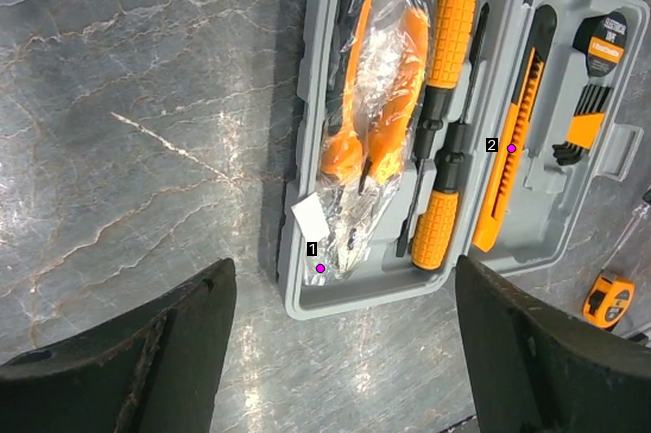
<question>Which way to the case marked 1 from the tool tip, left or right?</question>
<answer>left</answer>
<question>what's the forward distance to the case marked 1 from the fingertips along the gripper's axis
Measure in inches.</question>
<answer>2.3</answer>
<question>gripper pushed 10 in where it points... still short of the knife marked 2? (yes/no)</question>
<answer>No.</answer>
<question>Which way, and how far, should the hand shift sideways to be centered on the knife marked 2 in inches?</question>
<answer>right 4.2</answer>
